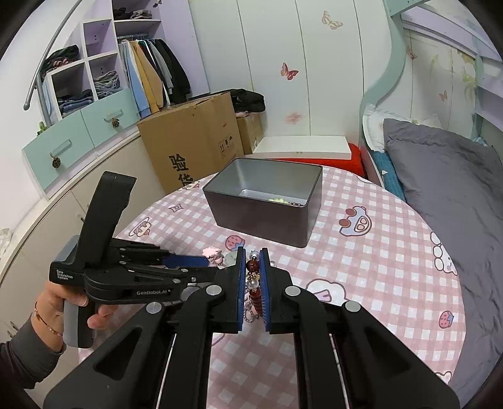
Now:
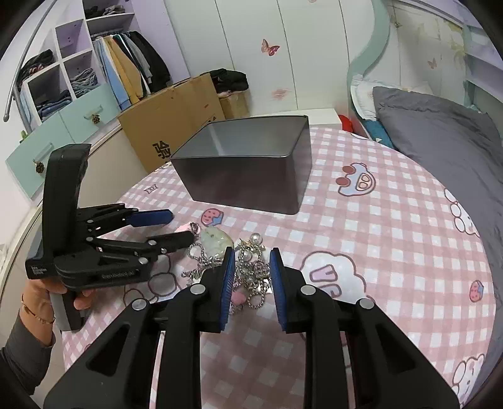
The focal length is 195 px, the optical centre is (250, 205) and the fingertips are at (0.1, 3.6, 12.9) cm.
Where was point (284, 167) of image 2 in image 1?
[299, 211]
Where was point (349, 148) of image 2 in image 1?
[353, 191]
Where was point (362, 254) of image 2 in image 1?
[352, 283]
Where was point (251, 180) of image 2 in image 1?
[272, 218]
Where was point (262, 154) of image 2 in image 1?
[283, 201]
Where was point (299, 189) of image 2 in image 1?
[309, 227]
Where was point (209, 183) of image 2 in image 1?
[232, 214]
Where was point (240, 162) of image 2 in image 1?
[262, 204]
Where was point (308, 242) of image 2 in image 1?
[311, 271]
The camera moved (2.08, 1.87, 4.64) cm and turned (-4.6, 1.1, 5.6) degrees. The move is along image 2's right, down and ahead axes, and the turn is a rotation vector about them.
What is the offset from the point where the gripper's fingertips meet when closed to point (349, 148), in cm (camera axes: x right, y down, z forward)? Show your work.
Same point in image 1: (353, 191)
Lens distortion: too large to triangulate
Depth by eye ≈ 24.8 cm
Right of the camera ≈ 14.3 cm
Down from the camera ≈ -8.2 cm
From the fingertips = (right, down, depth) - fingertips = (14.3, -8.2, 24.8) - (0.1, 3.6, 12.9) = (14.2, -11.8, 11.9) cm
If I closed now, would that point be between the fingertips? no
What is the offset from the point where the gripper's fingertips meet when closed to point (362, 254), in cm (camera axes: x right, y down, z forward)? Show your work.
Same point in image 1: (352, 283)
Lens distortion: too large to triangulate
Depth by eye ≈ 14.0 cm
Right of the camera ≈ 9.4 cm
Down from the camera ≈ 4.1 cm
From the fingertips = (right, down, depth) - fingertips = (9.4, 4.1, 14.0) - (0.1, 3.6, 12.9) = (9.3, 0.5, 1.1) cm
If I closed now, would that point be between the fingertips? no
